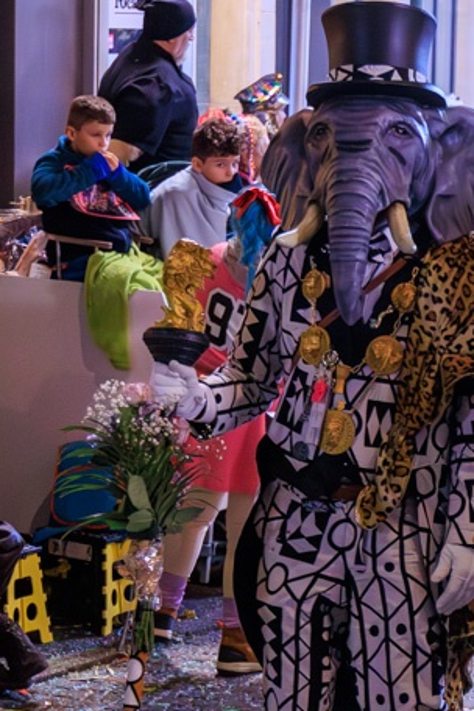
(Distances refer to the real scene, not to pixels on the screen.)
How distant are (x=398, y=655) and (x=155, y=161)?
539 centimetres

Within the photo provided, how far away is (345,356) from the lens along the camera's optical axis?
465cm

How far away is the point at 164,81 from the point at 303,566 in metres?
5.25

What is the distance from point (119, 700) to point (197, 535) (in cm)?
90

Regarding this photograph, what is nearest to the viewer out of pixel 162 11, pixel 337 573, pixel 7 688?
pixel 337 573

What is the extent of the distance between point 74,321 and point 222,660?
1.54 m

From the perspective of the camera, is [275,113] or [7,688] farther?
[275,113]

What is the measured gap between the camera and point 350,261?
14.9 ft

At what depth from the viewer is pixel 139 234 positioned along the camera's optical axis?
8031 mm

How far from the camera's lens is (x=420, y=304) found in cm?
459

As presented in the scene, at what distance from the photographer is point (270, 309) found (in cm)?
482

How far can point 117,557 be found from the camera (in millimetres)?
7665

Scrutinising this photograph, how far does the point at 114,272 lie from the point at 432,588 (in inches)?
130

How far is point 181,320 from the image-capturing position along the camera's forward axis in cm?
496

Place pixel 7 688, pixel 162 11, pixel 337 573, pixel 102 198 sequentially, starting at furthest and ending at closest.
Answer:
pixel 162 11 → pixel 102 198 → pixel 7 688 → pixel 337 573

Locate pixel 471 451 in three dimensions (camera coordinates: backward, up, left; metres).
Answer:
(-4.60, -0.23, -0.56)

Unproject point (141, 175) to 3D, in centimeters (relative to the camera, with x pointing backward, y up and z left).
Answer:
(-912, 85, 45)

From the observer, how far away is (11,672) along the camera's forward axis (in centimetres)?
677

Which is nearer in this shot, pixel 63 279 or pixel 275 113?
pixel 63 279

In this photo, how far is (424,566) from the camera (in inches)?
183

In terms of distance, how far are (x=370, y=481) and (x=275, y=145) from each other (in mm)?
886

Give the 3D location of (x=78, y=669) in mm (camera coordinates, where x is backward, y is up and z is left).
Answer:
(-7085, -1157, 583)

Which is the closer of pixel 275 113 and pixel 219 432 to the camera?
pixel 219 432
